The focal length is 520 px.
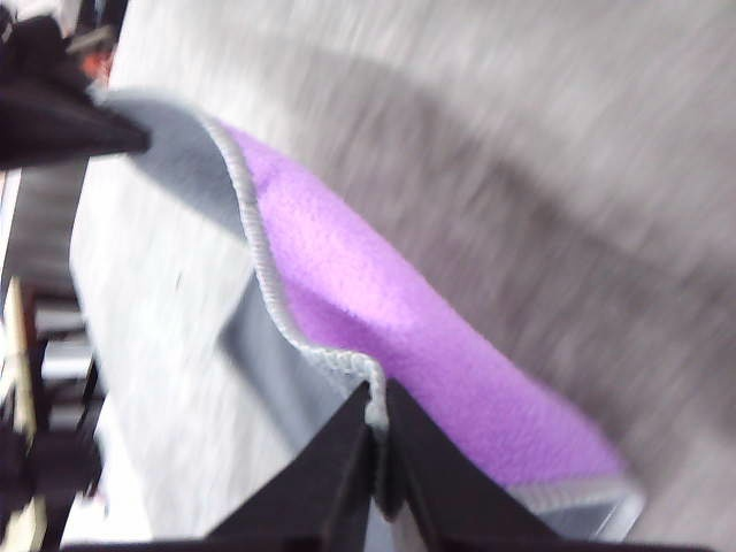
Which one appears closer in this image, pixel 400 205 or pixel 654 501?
pixel 654 501

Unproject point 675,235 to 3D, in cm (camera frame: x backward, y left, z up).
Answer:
(-14.7, -8.4, 1.1)

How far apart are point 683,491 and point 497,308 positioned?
0.078 meters

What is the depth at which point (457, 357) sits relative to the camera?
5.82 inches

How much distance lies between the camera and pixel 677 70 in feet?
0.499

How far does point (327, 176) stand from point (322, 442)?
0.211 metres

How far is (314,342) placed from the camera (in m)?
0.150

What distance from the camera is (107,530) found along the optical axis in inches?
19.59

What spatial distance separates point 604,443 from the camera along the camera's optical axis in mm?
152

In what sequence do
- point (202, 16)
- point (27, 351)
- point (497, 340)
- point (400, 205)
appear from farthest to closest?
point (27, 351) > point (202, 16) > point (400, 205) > point (497, 340)

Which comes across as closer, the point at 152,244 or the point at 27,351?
the point at 152,244

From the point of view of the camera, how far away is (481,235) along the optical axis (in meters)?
0.200

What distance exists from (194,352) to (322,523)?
1.146ft

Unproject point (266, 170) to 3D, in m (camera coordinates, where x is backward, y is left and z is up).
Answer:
(-0.181, 0.039, 0.036)

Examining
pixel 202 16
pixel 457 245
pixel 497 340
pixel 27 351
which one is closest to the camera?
pixel 497 340

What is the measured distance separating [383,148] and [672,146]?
0.132 m

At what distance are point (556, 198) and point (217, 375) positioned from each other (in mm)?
266

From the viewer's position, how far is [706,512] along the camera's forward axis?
133mm

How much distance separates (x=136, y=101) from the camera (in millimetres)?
217

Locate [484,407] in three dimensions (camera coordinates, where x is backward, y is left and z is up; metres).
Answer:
(-0.141, -0.029, -0.036)

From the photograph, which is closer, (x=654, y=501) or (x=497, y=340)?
(x=654, y=501)

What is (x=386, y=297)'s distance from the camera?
0.508ft

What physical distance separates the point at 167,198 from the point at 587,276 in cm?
42.0
